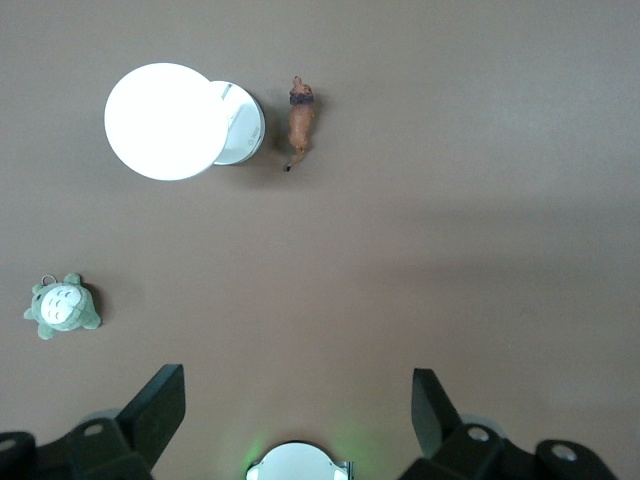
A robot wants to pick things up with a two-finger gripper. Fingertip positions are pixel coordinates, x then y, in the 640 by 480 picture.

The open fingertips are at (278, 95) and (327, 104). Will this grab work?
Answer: Yes

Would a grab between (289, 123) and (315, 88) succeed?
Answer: No

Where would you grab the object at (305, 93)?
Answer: [[282, 120], [318, 124]]

